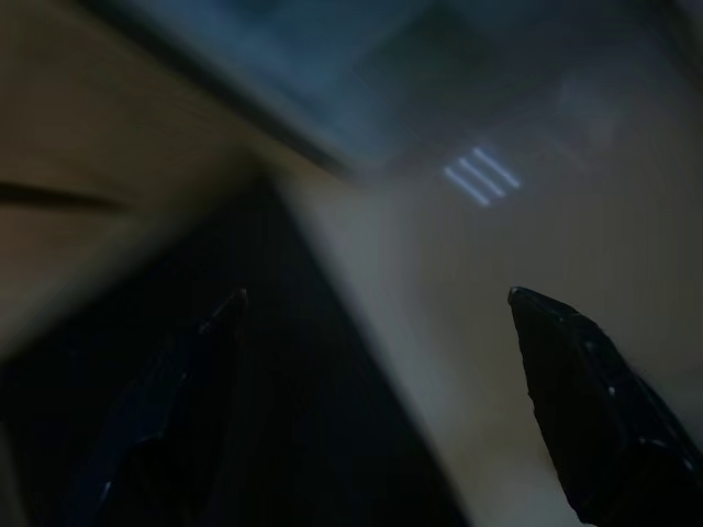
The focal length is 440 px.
Prompt: Given 60 cm, is pixel (25,328) nearer the camera than that?
Response: No

Prompt: Range to pixel (559,347) in centimetres? Just the number.
Response: 8.6

Prompt: Is pixel (122,280) less than 100 cm out from the lens?
Response: Yes

Prompt: Determine whether pixel (572,396) is positioned farther from the camera than pixel (66,320).
Response: No

Prompt: I'm wondering how far pixel (627,435) is from pixel (617,368). Give it in centimetres. Just the number.
Response: 1.2

